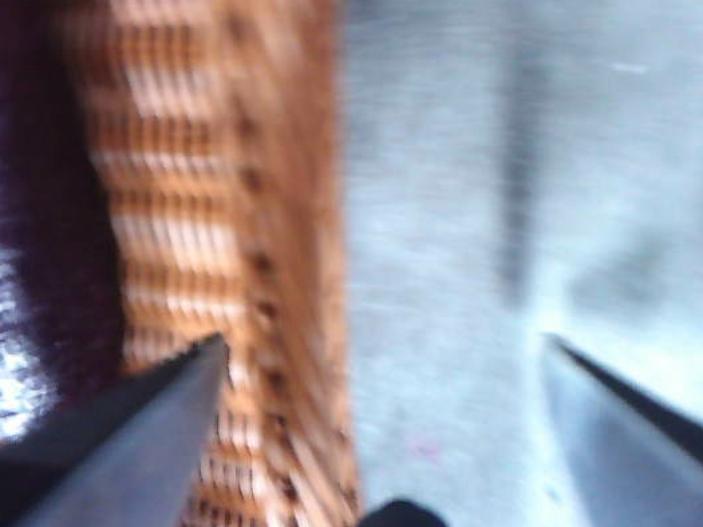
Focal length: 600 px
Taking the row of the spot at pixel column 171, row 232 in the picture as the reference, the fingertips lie below it.
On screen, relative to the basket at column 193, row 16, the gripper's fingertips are lower.
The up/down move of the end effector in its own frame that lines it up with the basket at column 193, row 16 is 7 centimetres up.
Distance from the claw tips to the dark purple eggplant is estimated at 8 centimetres.
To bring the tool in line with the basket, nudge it left.
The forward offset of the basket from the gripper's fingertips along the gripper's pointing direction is 2 centimetres.
